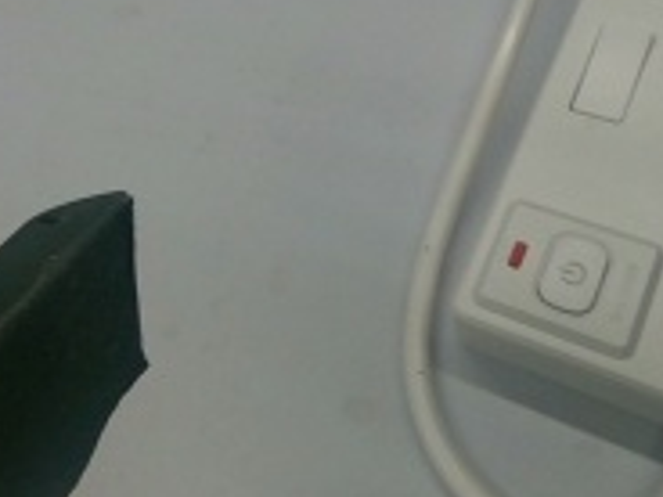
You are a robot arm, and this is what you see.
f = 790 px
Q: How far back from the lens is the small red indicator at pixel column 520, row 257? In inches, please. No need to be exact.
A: Around 7 inches.
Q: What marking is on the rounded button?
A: A power symbol.
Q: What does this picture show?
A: A white device that looks like a power strip, with a power button and a small red indicator, sits beside a white cable on a pale surface, with a dark gripper finger at the left edge.
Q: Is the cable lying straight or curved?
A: The cable is curved.
